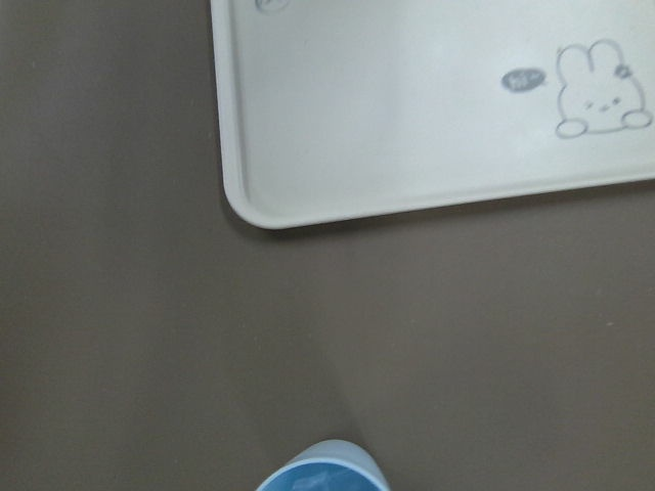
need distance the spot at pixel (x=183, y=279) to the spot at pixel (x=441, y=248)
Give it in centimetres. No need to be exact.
It comes to 17 cm.
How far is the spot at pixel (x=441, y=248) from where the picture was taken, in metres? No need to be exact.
About 0.30 m.
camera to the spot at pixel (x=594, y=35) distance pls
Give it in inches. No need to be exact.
12 in, roughly.
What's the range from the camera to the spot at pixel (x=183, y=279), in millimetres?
310 mm, roughly.
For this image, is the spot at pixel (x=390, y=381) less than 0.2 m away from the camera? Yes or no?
No
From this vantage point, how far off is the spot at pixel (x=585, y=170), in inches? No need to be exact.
Looks like 12 in.
